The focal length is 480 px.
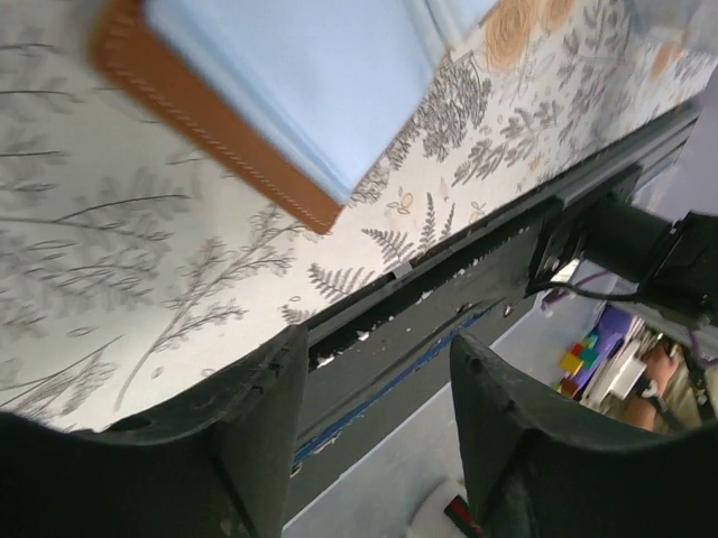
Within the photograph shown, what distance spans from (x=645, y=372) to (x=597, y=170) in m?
1.166

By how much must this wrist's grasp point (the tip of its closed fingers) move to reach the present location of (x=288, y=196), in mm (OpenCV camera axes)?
(-28, -44, 11)

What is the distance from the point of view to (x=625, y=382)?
1324 mm

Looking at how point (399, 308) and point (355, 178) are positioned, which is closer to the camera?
point (355, 178)

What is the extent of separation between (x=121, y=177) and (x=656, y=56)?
41.5 cm

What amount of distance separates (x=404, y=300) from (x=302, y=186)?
0.127 metres

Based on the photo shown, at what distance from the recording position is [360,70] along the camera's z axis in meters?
0.148

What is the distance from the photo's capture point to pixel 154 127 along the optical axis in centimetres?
12.3

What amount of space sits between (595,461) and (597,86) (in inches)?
13.17

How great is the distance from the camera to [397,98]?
0.546ft

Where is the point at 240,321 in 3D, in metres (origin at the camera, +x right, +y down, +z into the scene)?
(-0.043, 0.019, 0.180)

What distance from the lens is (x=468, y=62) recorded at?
7.92 inches

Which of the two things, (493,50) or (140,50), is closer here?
(140,50)

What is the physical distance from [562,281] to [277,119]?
14.02 inches

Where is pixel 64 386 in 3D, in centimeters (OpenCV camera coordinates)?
(-8.4, 3.4, 14.1)

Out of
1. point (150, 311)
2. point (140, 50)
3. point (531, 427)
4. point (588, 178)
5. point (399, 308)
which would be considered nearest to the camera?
point (531, 427)

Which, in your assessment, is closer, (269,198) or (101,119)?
(101,119)

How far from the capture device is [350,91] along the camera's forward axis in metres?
0.150

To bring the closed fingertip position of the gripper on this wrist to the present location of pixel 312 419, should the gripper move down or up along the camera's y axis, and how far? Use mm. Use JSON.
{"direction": "down", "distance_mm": 59}

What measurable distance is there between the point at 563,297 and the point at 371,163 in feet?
1.377

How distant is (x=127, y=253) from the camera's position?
13.5cm

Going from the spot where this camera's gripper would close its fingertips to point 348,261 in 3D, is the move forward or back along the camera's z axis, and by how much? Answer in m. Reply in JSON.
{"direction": "forward", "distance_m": 0.062}

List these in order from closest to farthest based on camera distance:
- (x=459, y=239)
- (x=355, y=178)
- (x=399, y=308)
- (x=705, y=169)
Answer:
(x=355, y=178)
(x=399, y=308)
(x=459, y=239)
(x=705, y=169)

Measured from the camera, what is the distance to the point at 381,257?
0.228 metres

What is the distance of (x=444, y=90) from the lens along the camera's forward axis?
20.0cm

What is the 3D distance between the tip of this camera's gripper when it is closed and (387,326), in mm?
117

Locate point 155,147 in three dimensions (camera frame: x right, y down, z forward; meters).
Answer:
(-0.052, -0.031, 0.126)
